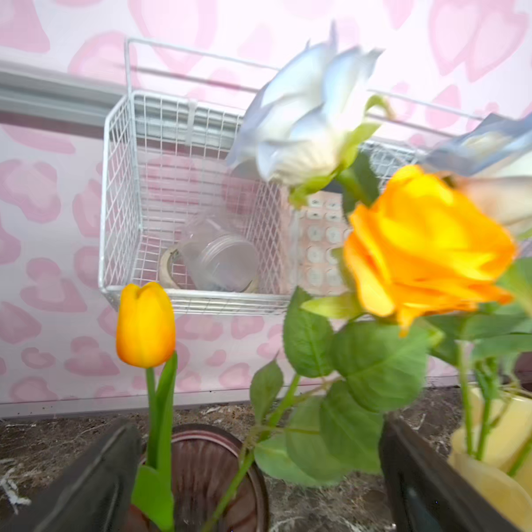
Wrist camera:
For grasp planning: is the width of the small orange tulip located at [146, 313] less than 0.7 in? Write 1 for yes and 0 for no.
0

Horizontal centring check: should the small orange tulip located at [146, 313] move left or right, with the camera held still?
Right

